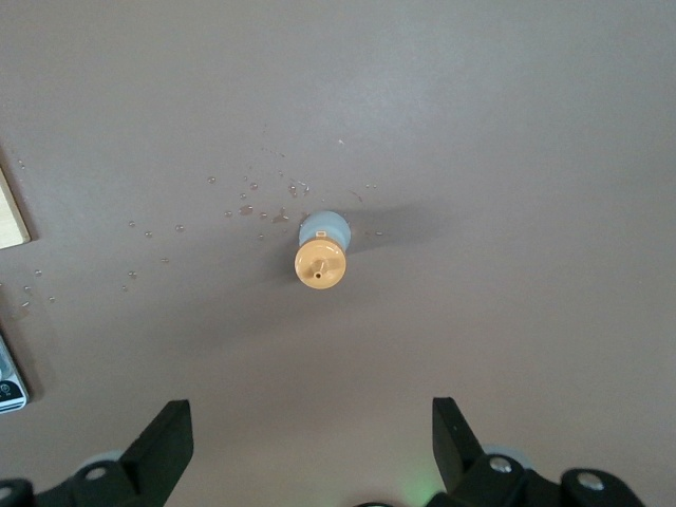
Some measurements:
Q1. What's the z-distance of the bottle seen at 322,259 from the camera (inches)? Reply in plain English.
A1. It's roughly 16.3in from the lens.

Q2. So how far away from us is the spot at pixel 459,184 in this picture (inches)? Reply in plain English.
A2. The spot at pixel 459,184 sits about 22.1in away.

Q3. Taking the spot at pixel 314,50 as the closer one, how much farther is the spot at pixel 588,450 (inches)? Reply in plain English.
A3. About 5.8in.

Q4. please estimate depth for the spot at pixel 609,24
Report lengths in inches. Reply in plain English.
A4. I'd estimate 20.3in.

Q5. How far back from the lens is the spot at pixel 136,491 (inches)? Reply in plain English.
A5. 4.4in.

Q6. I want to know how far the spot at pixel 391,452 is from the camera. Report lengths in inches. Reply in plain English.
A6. Approximately 26.1in.

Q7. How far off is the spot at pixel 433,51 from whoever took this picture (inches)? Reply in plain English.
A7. About 20.5in.

